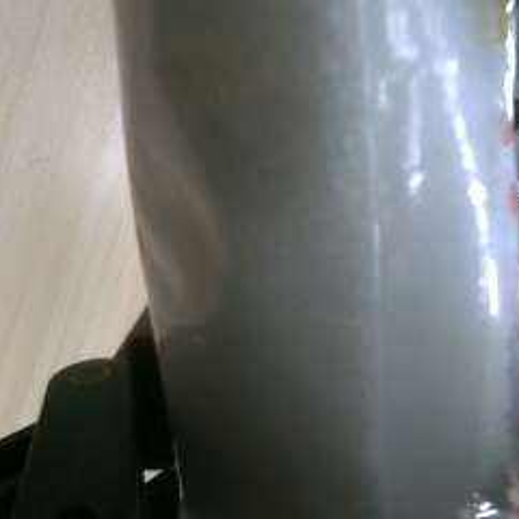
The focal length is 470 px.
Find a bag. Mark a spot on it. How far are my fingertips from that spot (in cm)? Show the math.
Where the fingertips would meet: pixel (319, 286), depth ≈ 11.2 cm
Bag: pixel (334, 236), depth ≈ 5.8 cm
Ahead = object depth − fingertip depth = 5.8 − 11.2 = -5.4 cm
Right of the fingertips ≈ -0.2 cm
Down from the fingertips ≈ -0.9 cm
Straight-line distance = √(ahead² + right² + down²) = √((-5.4)² + (-0.2)² + (-0.9)²) = 5.5 cm
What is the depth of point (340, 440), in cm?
6.2
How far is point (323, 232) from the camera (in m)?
0.058
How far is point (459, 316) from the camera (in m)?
0.062
